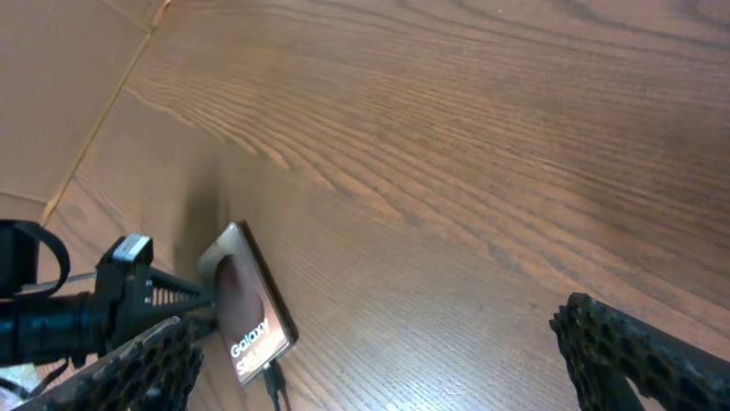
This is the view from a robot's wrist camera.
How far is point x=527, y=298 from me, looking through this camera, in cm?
Maybe 27.4 cm.
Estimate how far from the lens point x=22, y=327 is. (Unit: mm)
The depth is 305 mm.
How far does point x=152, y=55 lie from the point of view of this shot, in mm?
Close to 681 mm.
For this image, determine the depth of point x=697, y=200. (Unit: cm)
Maybe 24.3 cm.
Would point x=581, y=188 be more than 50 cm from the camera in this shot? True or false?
False.
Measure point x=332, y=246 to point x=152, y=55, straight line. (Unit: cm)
Best guess: 57.2 cm.
